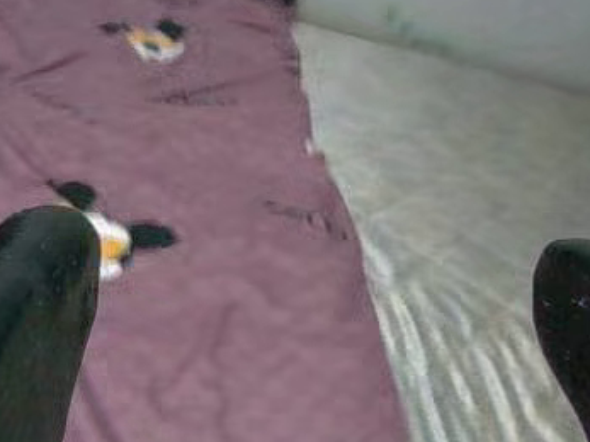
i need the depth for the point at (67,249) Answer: about 8.8 cm
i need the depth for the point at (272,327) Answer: about 61.4 cm
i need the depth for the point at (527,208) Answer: about 101.3 cm
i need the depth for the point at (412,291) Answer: about 76.1 cm
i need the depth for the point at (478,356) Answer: about 70.5 cm
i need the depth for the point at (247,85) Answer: about 98.0 cm
